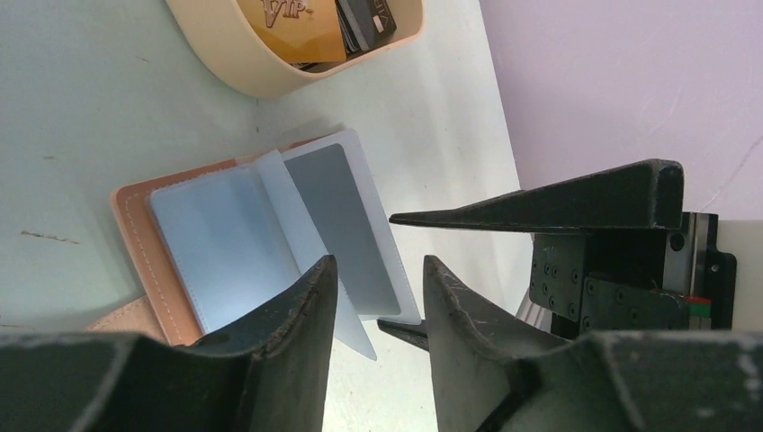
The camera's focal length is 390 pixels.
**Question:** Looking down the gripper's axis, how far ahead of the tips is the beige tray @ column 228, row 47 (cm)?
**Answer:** 7.7

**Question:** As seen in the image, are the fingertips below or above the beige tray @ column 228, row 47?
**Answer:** below

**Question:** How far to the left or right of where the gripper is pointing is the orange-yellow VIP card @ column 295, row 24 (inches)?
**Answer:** left by 1.8

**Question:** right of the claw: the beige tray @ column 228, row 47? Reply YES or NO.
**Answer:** NO

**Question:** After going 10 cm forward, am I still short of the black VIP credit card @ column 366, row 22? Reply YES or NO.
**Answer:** YES

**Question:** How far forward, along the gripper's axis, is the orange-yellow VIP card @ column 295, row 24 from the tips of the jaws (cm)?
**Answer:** 13.3

